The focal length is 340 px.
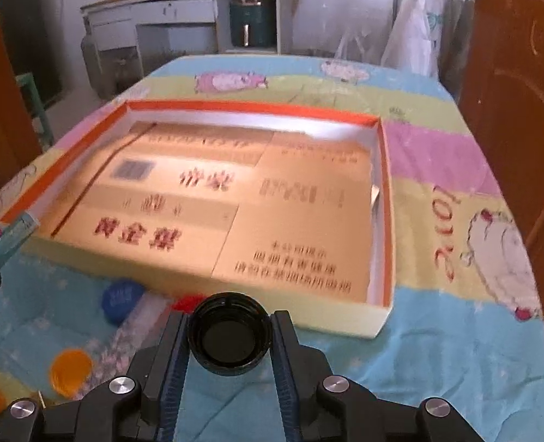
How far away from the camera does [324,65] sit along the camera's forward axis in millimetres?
559

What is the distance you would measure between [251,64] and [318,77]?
0.446 ft

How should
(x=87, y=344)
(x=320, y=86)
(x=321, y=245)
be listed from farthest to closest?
1. (x=320, y=86)
2. (x=321, y=245)
3. (x=87, y=344)

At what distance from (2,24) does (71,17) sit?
590 millimetres

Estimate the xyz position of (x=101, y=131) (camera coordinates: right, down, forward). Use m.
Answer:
(-0.189, -0.103, 0.334)

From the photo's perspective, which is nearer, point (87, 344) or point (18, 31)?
point (87, 344)

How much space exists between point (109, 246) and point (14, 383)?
0.419ft

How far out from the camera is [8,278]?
208mm

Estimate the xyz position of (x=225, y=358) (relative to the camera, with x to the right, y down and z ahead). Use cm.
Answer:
(-1.6, 4.9, 11.3)

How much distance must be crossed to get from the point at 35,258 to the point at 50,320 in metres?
0.069

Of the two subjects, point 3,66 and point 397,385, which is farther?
point 3,66

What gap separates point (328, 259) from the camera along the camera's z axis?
22.7 centimetres

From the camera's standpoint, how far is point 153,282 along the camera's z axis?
0.642 feet

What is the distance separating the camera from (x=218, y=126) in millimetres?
366

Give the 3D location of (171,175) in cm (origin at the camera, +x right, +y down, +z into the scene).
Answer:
(-8.9, -4.2, 29.1)

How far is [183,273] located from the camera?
0.600 feet

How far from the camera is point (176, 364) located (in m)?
0.084

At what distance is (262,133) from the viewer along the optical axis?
351mm

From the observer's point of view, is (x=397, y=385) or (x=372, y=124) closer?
(x=397, y=385)

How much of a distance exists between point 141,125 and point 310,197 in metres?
0.243

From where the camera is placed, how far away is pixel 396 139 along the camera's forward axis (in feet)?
1.188

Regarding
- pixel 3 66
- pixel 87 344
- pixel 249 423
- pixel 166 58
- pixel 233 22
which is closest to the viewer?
pixel 249 423

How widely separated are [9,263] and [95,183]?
0.112 meters
